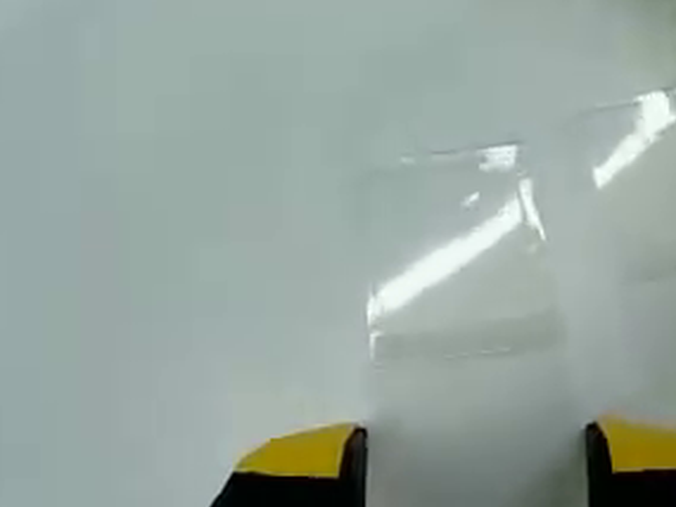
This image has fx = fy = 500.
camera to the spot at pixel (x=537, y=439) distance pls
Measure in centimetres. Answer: 11.6 cm.
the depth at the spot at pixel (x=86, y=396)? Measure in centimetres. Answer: 15.5 cm.
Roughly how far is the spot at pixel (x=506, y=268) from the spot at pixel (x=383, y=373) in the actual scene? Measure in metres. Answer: 0.044 m.
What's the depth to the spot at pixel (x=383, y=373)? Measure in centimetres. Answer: 13.2 cm.
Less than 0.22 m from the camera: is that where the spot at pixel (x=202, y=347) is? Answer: Yes.
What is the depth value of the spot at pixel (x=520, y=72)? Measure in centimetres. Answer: 14.7 cm.
